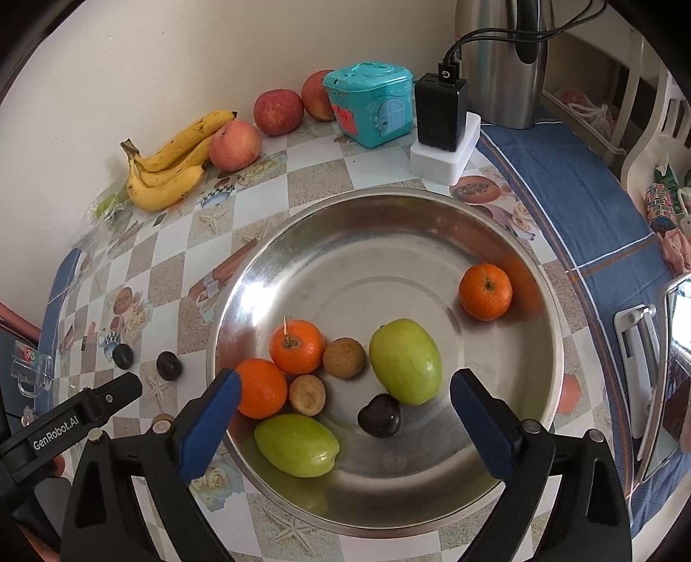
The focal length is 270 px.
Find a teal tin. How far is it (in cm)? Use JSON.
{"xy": [370, 96], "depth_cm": 20.2}
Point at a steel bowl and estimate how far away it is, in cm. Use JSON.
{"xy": [363, 260], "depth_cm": 20.6}
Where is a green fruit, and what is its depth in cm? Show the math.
Position in the image: (404, 356)
Edge pixels: (377, 377), (437, 347)
Size in pixels = sqrt((437 - 377)^2 + (377 - 347)^2) = 67 px
Actual size ≈ 3.7 cm
Depth = focal length * actual size / size in pixels = 270 * 3.7 / 67 = 14.9 cm
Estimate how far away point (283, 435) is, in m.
0.14
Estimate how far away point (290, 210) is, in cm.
24.7
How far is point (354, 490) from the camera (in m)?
0.13
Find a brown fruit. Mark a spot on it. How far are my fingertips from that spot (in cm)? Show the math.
Where the fingertips would meet: at (346, 370), depth ≈ 12.9 cm
Brown fruit: at (344, 356), depth ≈ 15.7 cm
Forward = object depth - fingertip depth = 15.7 - 12.9 = 2.8 cm
Right of the fingertips ≈ -0.1 cm
Down from the fingertips ≈ -0.1 cm
Total distance = sqrt(forward^2 + right^2 + down^2) = sqrt(2.8^2 + (-0.1)^2 + (-0.1)^2) = 2.8 cm
